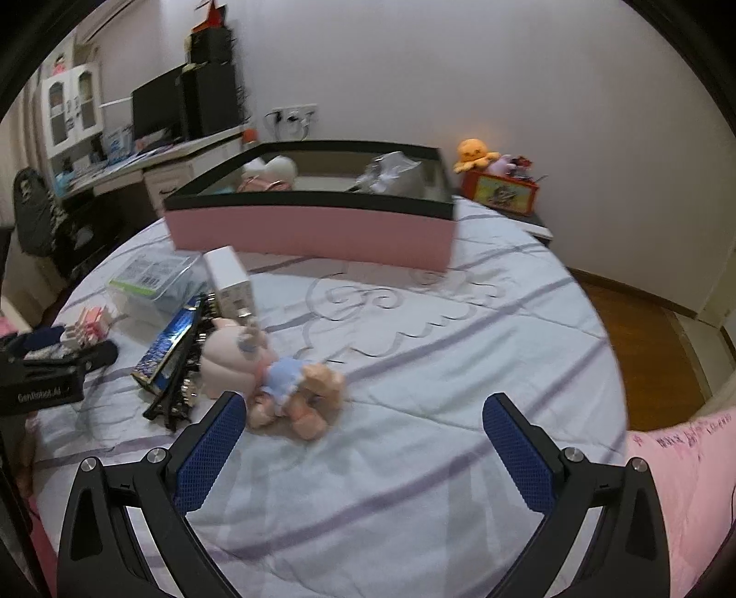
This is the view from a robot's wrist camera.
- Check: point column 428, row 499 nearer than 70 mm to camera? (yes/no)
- No
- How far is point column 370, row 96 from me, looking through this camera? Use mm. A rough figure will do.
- 998 mm
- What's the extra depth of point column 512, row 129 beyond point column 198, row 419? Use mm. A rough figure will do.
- 836 mm
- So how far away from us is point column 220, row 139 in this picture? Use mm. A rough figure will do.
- 951 mm
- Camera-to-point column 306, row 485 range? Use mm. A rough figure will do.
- 105 mm
